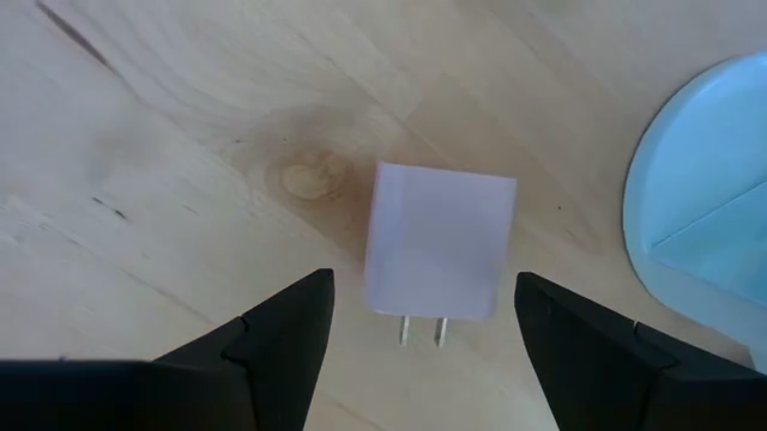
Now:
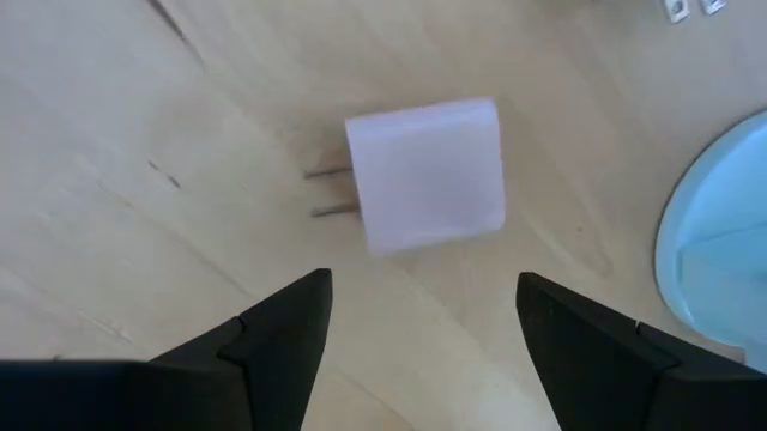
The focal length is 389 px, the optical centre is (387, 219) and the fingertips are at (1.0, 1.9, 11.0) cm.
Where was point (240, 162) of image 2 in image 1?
[184, 184]
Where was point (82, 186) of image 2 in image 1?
[23, 229]
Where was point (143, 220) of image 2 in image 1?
[93, 260]
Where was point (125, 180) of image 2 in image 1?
[67, 218]
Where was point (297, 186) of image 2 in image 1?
[250, 201]
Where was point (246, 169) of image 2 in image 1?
[191, 191]
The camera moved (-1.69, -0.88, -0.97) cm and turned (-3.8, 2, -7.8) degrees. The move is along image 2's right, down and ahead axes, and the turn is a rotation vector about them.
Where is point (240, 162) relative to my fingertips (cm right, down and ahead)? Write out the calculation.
In image 1: (184, 184)
Lens distortion: small
With the camera's turn undone = (184, 184) rotated by (3.8, -2, 7.8) degrees = (173, 128)
Disparity in x = 173 - 240 = -67 px
Pixels from centre = 173 - 387 = -214 px
Depth = (focal length · move right - pixels from centre · move ahead) / disparity = (389 · (-1.69) - (-214) · (-0.97)) / (-67) = (-657.41 - 207.58) / (-67) = -864.99 / (-67) = 12.9 cm
Right of the camera = (x - centre x) · depth / focal length = (240 - 387) · 12.9 / 389 = -4.9 cm
Down from the camera = (y - centre y) · depth / focal length = (162 - 219) · 12.9 / 389 = -1.9 cm
Offset = (right, down, depth) - fingertips = (-4.9, -1.9, 12.9) - (1.0, 1.9, 11.0) = (-5.9, -3.8, 1.9) cm
Is that point where the fingertips would close? no
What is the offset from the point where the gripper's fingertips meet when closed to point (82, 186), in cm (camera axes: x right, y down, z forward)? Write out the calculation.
In image 1: (23, 229)
Lens distortion: small
With the camera's turn undone = (23, 229) rotated by (3.8, -2, 7.8) degrees = (-1, 151)
Disparity in x = -1 - 82 = -83 px
Pixels from centre = -1 - 387 = -388 px
Depth = (focal length · move right - pixels from centre · move ahead) / disparity = (389 · (-1.69) - (-388) · (-0.97)) / (-83) = (-657.41 - 376.36) / (-83) = -1033.77 / (-83) = 12.5 cm
Right of the camera ≈ -10.0 cm
Down from the camera ≈ -1.1 cm
Offset = (right, down, depth) - fingertips = (-10.0, -1.1, 12.5) - (1.0, 1.9, 11.0) = (-11.0, -3.0, 1.5) cm
Is that point where the fingertips would close? no
